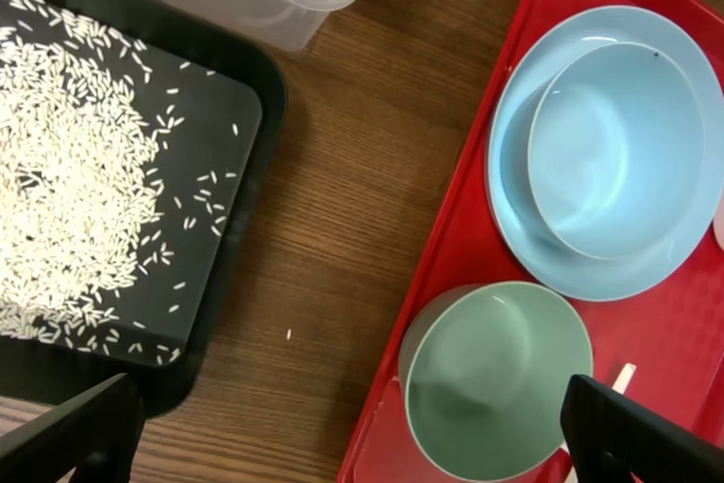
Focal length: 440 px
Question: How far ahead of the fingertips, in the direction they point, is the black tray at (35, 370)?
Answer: approximately 3.6 inches

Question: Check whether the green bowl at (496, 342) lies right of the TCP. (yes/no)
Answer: yes

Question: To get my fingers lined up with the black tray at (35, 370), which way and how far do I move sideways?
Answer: left: 6.2 inches

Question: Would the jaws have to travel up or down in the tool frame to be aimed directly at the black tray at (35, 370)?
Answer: down

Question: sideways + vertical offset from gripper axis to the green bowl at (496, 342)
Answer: right: 3.7 inches and down: 4.6 inches

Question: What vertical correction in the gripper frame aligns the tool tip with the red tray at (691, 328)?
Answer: down: 5.3 inches

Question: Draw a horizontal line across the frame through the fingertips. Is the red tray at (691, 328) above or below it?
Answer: above

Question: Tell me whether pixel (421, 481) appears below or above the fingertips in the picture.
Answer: below

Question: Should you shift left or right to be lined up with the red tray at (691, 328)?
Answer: right

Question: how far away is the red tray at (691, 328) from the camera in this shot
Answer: approximately 13.3 inches

